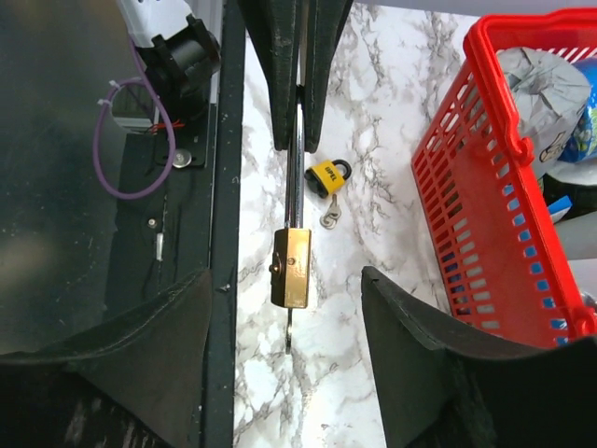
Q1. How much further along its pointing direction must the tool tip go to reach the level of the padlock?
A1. 0.300 meters

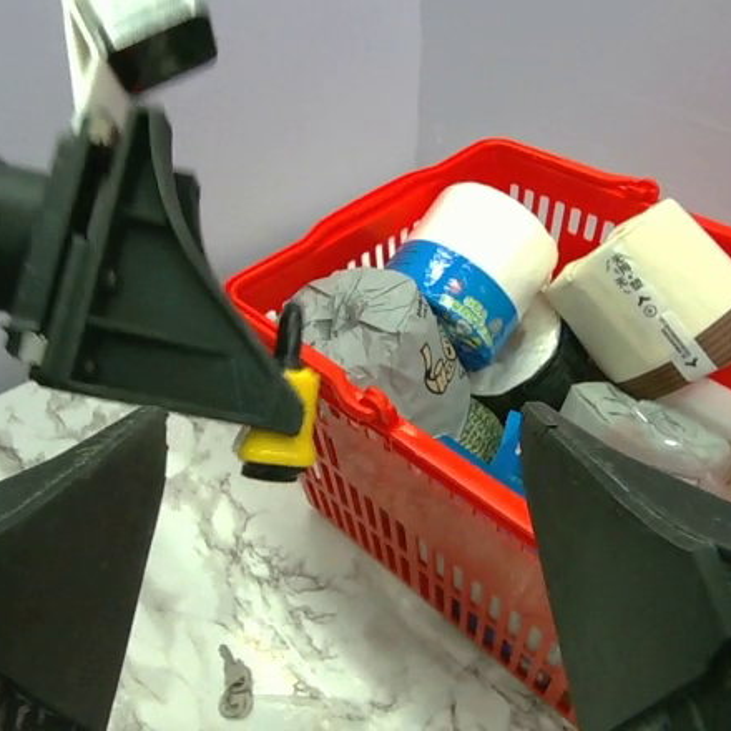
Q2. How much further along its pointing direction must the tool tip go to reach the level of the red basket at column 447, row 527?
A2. 0.082 meters

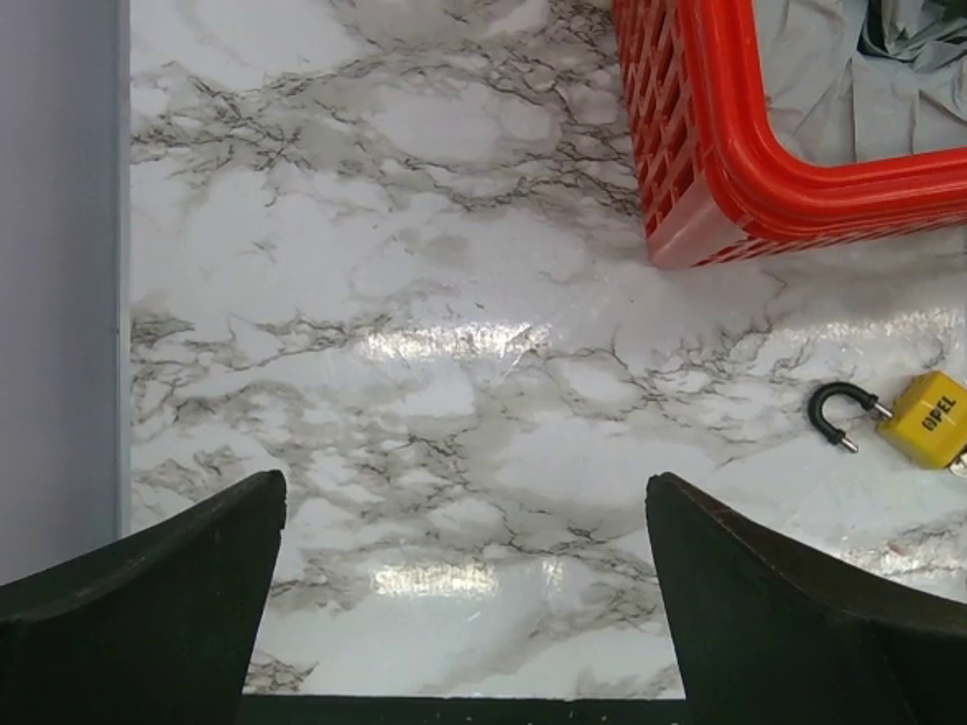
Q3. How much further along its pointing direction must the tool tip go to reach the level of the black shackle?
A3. 0.166 meters

